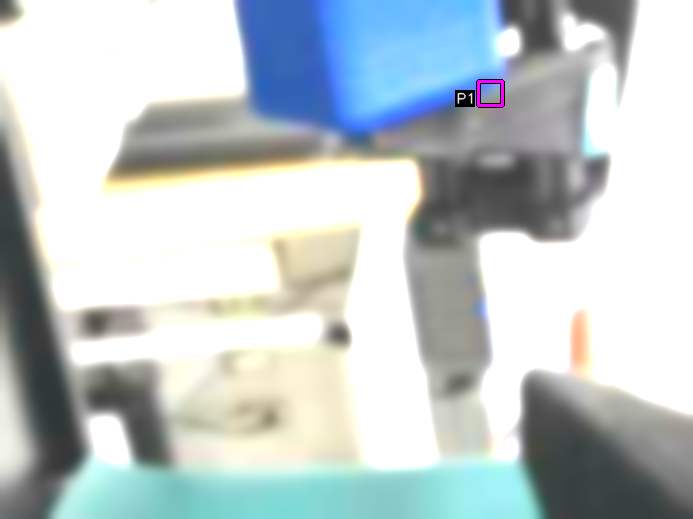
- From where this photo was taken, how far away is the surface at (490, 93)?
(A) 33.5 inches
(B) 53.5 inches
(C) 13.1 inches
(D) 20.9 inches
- (C) 13.1 inches
